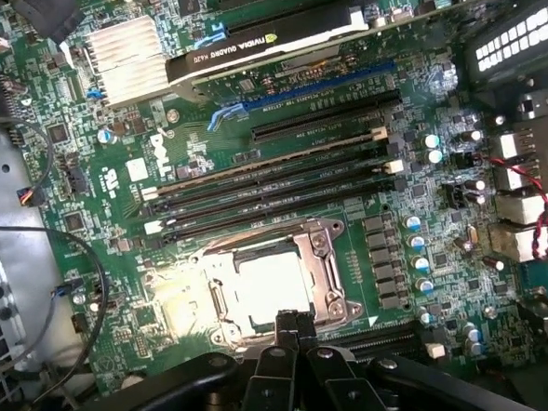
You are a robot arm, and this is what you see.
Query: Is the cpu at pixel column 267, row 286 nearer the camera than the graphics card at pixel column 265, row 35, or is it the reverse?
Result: the graphics card
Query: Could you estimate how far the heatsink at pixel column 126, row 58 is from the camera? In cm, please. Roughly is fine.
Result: 22 centimeters
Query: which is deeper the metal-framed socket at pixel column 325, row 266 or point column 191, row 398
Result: the metal-framed socket at pixel column 325, row 266
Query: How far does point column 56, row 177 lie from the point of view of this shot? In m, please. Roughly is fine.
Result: 0.24 meters
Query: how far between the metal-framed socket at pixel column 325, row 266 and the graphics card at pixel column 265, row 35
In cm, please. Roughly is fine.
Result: 14 centimeters
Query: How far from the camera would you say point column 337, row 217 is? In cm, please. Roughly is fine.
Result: 23 centimeters
